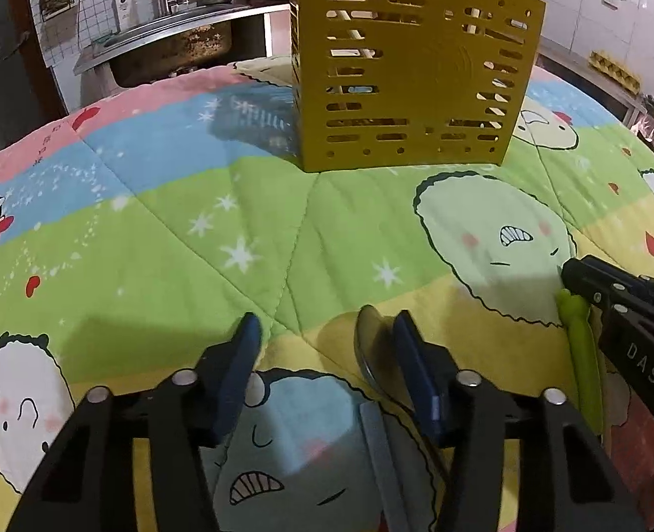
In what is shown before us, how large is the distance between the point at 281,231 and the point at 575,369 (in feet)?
0.538

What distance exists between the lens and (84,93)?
89.0 cm

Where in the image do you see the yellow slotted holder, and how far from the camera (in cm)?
[411,75], 14.0 cm

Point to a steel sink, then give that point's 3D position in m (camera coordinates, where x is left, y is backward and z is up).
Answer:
(166,50), at (0.495, -0.678, 0.647)

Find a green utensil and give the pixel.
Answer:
(580, 355)

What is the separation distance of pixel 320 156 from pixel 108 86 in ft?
3.313

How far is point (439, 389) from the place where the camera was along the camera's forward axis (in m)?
0.075

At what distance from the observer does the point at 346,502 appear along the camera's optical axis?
0.273 feet

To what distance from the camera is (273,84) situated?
0.243m

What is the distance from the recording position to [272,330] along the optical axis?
4.82 inches

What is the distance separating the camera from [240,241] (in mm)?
148

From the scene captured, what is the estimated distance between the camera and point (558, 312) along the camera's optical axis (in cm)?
12.4

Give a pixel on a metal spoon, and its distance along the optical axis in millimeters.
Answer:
[371,350], 117 millimeters

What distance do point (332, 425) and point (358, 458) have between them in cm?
1.5

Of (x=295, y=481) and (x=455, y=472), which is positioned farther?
(x=295, y=481)

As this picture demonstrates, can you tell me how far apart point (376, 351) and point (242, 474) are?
7.0 centimetres

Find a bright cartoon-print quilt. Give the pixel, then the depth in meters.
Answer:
(176,225), 0.152 meters

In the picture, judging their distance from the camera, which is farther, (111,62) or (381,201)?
(111,62)

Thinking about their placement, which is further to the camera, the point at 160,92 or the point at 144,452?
the point at 160,92

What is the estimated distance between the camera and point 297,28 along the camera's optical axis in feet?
0.381

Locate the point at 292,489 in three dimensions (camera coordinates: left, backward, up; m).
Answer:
(0.012, -0.087, -0.078)

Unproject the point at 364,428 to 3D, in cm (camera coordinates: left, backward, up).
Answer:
(-1.3, -9.8, -5.8)
